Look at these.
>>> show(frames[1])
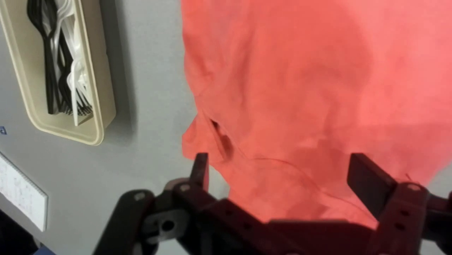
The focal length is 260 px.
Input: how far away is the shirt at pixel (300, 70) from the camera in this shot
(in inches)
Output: Approx. 8.7 inches.
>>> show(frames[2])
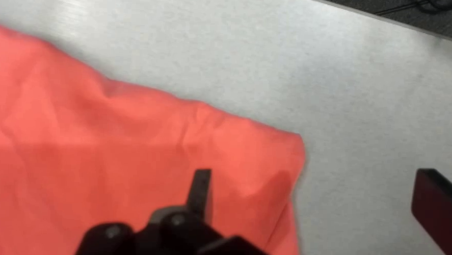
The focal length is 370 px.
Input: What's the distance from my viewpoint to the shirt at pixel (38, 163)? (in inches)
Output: Approx. 11.0 inches.
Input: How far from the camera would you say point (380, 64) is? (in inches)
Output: Approx. 10.6 inches.
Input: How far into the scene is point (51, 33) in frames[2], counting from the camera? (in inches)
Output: Approx. 10.6 inches.
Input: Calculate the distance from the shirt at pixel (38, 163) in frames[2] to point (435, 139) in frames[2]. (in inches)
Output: Approx. 11.7 inches.
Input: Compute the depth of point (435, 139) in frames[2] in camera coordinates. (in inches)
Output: Approx. 11.0 inches.
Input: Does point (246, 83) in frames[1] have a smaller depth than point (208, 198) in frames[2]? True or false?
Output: False.
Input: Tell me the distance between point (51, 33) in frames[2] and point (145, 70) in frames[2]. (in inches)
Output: Approx. 2.7 inches.
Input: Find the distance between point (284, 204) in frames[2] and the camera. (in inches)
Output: Approx. 11.1 inches.
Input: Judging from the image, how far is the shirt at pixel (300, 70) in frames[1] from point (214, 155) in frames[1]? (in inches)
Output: Approx. 5.2 inches.
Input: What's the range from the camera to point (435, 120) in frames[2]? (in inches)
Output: Approx. 10.9 inches.
